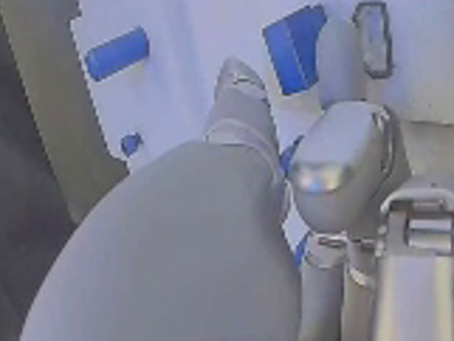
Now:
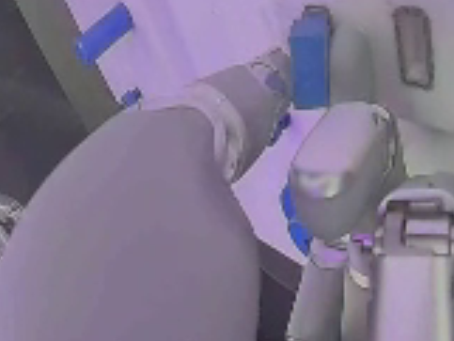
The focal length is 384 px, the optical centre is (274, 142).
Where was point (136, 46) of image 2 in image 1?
[147, 78]
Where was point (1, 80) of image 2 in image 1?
out of view
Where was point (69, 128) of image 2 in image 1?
[42, 208]
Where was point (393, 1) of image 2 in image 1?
out of view
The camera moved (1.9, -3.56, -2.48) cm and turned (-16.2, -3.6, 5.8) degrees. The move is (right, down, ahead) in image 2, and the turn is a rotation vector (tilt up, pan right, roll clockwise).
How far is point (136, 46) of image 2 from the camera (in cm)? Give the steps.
In image 1: (147, 78)
Lens distortion: too large to triangulate
Depth ≈ 25.1 cm
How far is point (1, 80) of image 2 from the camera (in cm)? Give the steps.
In image 1: out of view, so can't triangulate
Depth ≈ 90.5 cm
